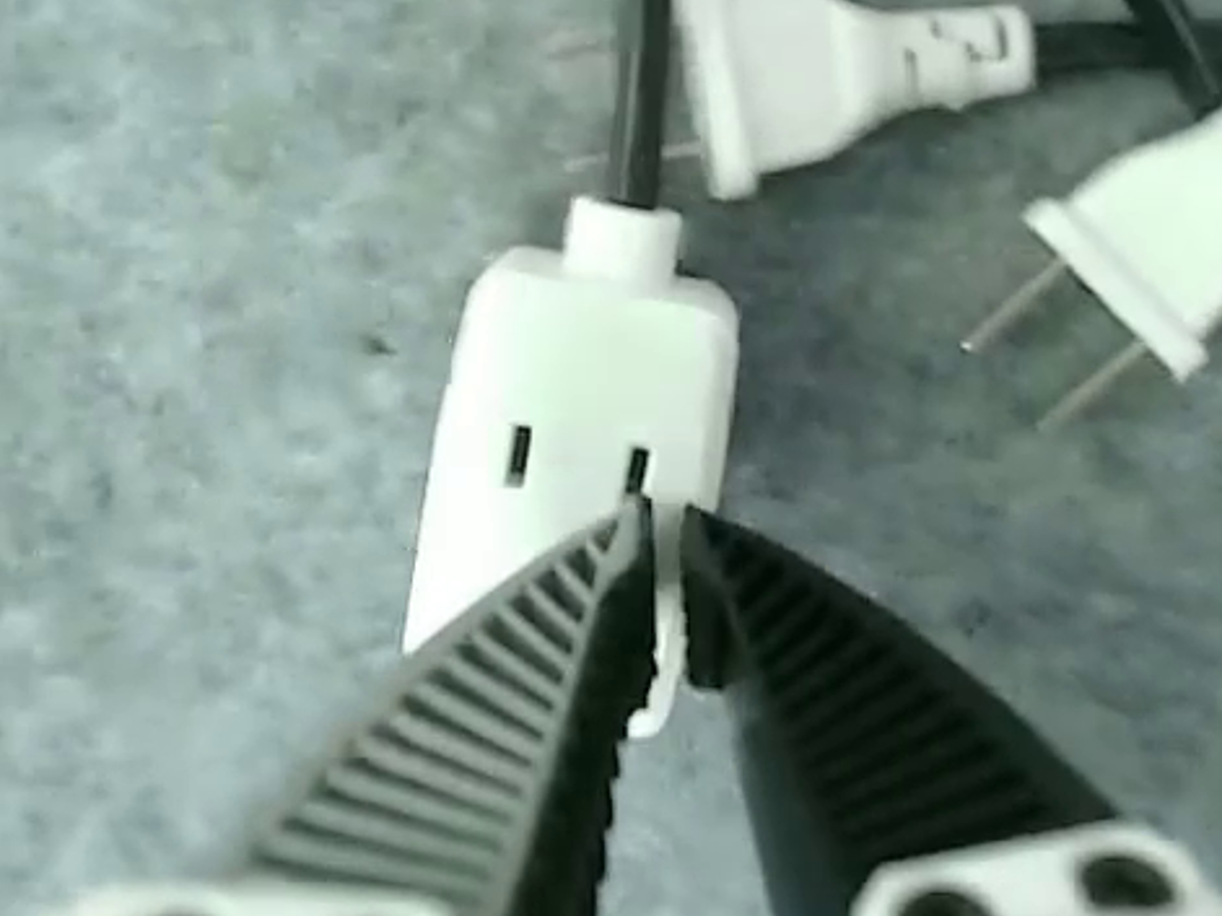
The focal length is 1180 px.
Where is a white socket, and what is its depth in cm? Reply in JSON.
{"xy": [553, 424], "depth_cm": 11.7}
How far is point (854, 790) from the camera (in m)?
0.08
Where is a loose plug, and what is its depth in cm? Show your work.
Position in the image: (836, 71)
Endpoints: (686, 84), (1033, 84)
Size in pixels = 1033 − 686 = 347 px
Actual size ≈ 3.7 cm
Depth = focal length × actual size / size in pixels = 1180 × 3.7 / 347 = 12.6 cm
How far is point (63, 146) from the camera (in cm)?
13.1
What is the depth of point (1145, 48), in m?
0.12
